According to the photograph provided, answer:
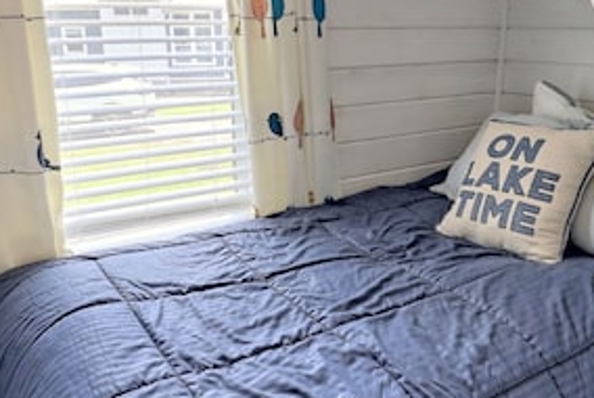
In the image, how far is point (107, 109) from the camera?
1.87 metres

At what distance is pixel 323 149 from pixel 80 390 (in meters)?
1.20

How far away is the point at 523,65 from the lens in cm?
252

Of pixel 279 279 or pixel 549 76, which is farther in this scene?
pixel 549 76

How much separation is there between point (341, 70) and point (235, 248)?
79cm

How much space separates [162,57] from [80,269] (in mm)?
694

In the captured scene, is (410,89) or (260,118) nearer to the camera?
(260,118)

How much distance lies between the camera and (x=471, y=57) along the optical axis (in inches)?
99.3

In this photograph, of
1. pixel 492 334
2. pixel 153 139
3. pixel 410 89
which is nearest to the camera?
pixel 492 334

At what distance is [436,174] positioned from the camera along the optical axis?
2.46m

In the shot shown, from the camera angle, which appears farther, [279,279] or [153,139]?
[153,139]

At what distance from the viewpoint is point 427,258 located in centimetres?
174

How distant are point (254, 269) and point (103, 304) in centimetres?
41

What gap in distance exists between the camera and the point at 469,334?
4.42 ft

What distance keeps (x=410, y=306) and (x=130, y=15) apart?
1164 mm

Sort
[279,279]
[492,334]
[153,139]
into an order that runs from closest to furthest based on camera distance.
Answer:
[492,334] < [279,279] < [153,139]

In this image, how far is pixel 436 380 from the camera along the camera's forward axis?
3.91 feet

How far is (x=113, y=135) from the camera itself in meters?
1.90

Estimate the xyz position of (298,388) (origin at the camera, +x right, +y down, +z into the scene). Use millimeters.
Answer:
(4, 348, 1160)

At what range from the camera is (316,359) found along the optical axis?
126 centimetres

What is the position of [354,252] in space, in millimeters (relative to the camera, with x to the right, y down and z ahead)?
(169, 153, 1800)

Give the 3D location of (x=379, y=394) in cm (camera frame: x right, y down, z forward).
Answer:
(15, 36, 114)

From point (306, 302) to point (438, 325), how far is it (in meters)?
0.31
